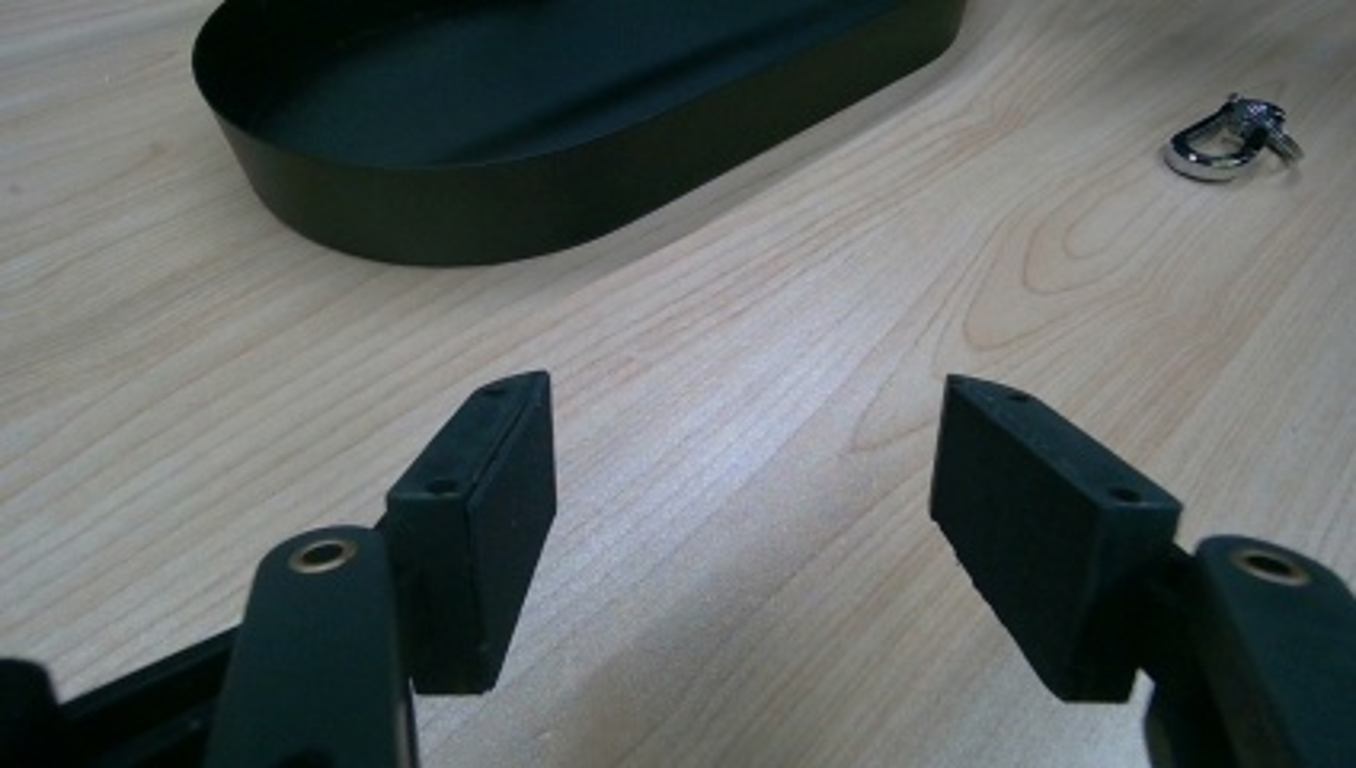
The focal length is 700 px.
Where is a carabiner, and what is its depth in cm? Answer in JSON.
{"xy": [1226, 139], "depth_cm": 23.2}
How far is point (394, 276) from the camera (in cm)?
18.3
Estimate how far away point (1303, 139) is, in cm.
23.5
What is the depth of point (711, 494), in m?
0.14
